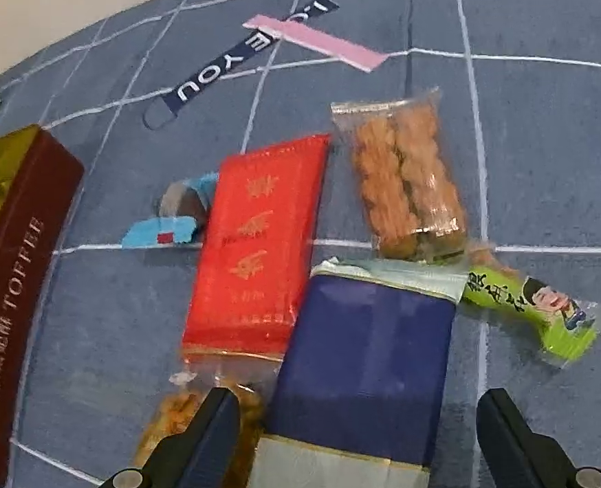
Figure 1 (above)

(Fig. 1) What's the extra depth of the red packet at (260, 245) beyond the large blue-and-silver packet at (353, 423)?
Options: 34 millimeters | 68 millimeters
68 millimeters
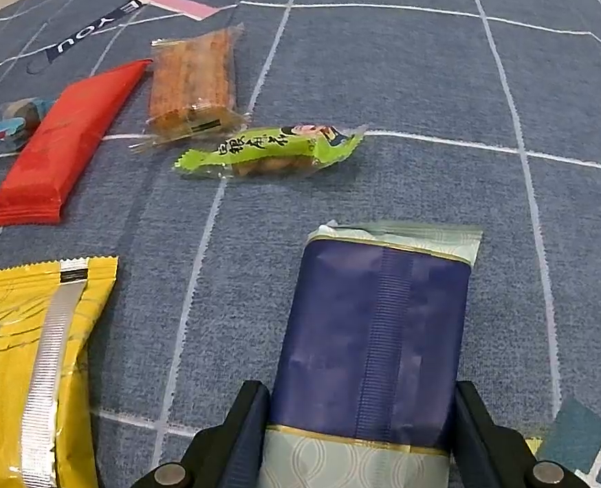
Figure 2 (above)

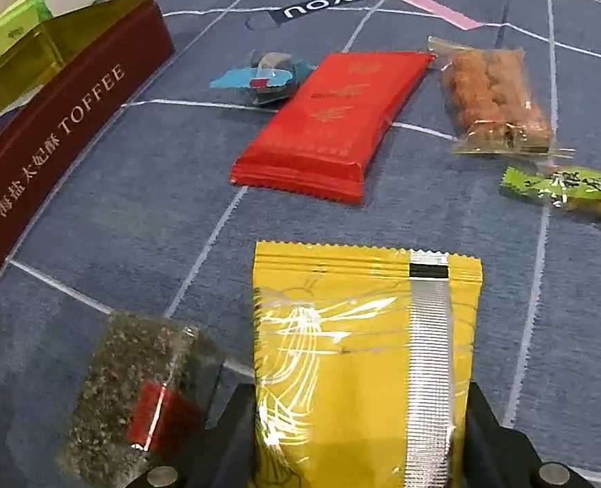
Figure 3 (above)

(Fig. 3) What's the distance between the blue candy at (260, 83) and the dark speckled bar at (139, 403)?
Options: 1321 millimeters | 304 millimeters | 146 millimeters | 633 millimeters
146 millimeters
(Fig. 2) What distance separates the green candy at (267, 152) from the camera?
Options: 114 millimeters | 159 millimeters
159 millimeters
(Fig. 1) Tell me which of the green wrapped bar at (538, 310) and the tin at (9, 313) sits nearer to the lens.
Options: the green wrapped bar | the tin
the green wrapped bar
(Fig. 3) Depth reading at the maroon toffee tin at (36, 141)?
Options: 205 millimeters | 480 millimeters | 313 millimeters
205 millimeters
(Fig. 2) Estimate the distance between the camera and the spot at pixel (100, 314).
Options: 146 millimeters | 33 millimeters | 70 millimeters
146 millimeters
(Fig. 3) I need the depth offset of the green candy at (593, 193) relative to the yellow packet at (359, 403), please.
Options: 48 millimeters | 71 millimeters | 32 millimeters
32 millimeters
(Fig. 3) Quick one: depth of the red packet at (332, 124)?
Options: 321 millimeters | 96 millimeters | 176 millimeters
176 millimeters
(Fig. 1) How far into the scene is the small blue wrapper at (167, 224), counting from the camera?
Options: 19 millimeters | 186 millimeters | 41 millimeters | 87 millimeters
186 millimeters
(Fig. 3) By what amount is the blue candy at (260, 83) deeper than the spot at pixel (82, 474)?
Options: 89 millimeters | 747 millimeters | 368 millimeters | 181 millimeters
89 millimeters
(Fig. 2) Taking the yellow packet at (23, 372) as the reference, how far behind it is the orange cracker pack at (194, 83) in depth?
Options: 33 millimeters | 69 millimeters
69 millimeters
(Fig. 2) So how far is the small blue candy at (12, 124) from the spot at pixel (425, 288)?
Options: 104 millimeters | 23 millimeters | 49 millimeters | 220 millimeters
220 millimeters
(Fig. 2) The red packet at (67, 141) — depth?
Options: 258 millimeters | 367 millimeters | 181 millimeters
181 millimeters
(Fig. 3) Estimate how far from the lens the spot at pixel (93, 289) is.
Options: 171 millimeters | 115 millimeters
171 millimeters
